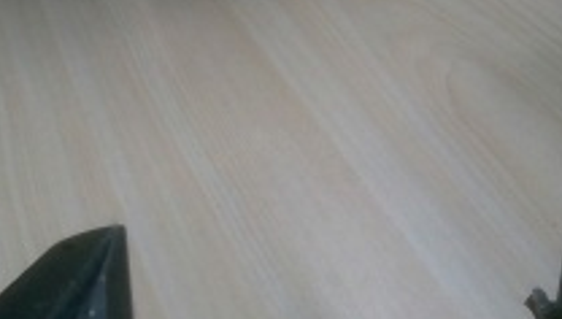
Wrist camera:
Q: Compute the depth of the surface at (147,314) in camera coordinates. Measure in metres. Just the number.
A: 0.179
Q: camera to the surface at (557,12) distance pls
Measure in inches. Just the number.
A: 10.6
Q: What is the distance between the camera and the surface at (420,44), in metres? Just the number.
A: 0.260
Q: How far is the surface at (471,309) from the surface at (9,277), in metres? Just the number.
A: 0.149
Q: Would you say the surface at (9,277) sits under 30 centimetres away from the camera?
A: yep
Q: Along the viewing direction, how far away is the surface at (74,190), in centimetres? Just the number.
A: 21.6
